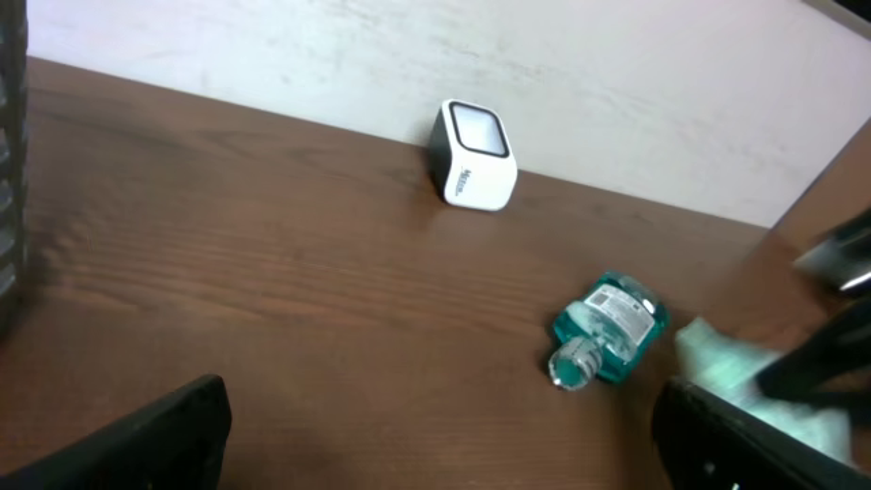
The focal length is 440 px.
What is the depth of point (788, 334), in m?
0.574
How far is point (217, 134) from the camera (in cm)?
45.3
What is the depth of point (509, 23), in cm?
54.2
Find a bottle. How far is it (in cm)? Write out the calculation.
Location: (613, 321)
Endpoints: (566, 307), (635, 364)
Span in the image = sqrt((635 - 566)^2 + (364 - 307)^2) = 89 px
Physical span ≈ 7.0 cm
Depth = focal length * physical span / span in the image = 440 * 7.0 / 89 = 34.6 cm
